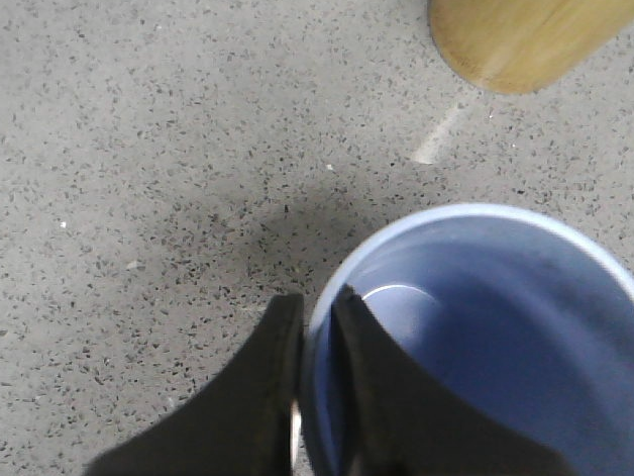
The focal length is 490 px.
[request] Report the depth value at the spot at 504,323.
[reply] 162mm
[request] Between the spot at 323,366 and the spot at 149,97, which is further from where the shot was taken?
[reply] the spot at 149,97
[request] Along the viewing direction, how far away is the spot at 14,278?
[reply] 218mm
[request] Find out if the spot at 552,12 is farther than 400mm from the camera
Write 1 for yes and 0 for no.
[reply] 0
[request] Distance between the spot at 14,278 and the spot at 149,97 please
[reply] 100mm
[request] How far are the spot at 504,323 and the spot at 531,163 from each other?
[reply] 108mm
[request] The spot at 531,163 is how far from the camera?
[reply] 238mm
